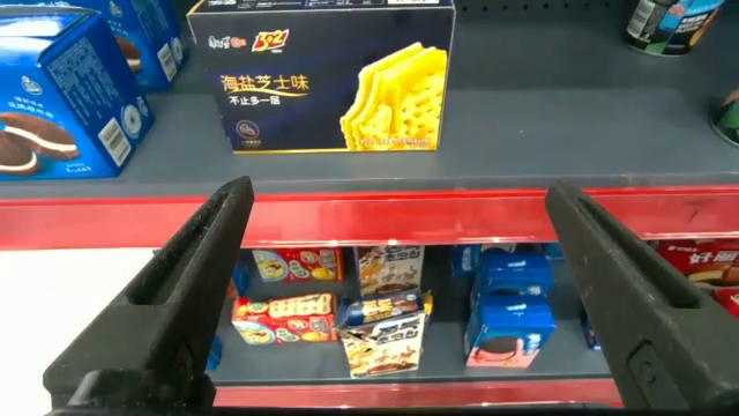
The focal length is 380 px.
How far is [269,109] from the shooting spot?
0.885 ft

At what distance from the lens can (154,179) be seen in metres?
0.280

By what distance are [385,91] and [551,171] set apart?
13.5 centimetres

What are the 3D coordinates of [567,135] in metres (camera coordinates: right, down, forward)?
(0.161, -0.062, 0.303)

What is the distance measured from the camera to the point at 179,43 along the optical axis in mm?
385

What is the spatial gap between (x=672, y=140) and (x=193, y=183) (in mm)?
374

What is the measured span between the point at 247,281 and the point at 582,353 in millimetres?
560

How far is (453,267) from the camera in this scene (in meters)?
0.671

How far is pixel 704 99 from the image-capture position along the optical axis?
1.091 ft

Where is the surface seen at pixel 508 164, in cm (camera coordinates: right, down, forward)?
(10.4, -3.6, 28.1)

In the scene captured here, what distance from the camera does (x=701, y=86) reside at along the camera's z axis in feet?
1.137

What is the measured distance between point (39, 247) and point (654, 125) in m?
0.505

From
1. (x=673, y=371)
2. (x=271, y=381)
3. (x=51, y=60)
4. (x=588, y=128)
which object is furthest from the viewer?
(x=271, y=381)

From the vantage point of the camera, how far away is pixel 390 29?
0.756 ft

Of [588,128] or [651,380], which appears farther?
[588,128]

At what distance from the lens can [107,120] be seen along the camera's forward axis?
269 millimetres

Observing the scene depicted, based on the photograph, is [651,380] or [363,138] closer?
[651,380]

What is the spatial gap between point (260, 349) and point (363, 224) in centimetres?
41.1

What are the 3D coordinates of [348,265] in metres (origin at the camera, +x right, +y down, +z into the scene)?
(-0.038, 0.095, 0.676)

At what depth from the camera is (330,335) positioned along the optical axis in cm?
58.3

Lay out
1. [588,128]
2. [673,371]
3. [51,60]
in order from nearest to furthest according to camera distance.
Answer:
1. [673,371]
2. [51,60]
3. [588,128]

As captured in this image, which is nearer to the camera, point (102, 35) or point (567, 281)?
point (102, 35)

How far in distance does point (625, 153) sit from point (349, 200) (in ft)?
0.706
